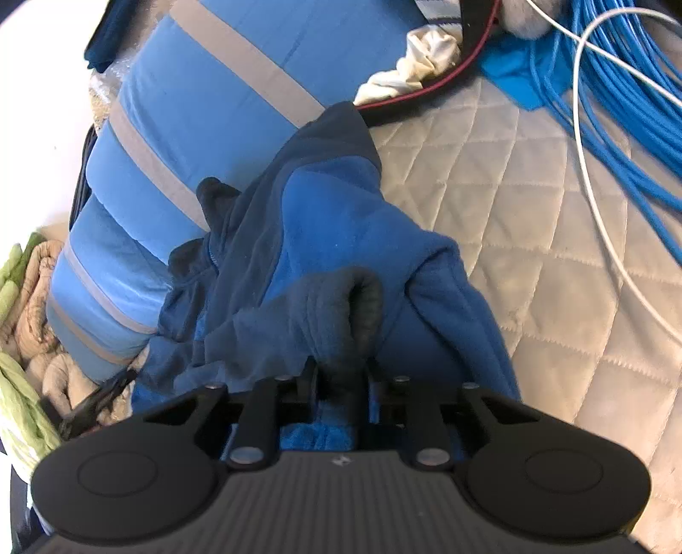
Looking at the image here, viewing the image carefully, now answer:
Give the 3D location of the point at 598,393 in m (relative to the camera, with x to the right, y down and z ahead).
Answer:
(0.111, 0.045, 0.098)

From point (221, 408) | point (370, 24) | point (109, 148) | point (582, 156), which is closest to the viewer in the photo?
point (221, 408)

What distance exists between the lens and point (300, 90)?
0.32 meters

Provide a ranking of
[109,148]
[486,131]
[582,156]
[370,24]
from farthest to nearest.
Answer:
[109,148] → [370,24] → [486,131] → [582,156]

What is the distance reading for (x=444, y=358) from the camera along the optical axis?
125 millimetres

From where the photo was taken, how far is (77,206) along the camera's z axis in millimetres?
531

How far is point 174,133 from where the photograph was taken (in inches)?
14.22

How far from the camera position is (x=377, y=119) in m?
0.31

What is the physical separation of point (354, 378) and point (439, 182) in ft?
0.57

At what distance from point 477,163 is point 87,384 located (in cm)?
107.9

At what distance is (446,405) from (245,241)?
0.26 meters

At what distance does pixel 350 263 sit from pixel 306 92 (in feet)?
0.88

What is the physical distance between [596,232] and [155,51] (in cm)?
52.4

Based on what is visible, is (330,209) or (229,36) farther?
(229,36)

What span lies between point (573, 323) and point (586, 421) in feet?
0.15

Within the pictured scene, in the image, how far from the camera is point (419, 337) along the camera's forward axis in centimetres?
13.0

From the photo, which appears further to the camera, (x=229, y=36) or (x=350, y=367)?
(x=229, y=36)

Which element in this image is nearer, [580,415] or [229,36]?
[580,415]

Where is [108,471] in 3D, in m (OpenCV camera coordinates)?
(-0.045, 0.035, 0.041)

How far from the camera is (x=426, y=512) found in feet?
0.13

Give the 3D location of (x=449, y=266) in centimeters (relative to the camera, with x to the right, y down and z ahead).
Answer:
(4.8, -1.0, 13.5)

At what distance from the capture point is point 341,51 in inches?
11.05

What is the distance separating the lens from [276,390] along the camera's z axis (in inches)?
3.44
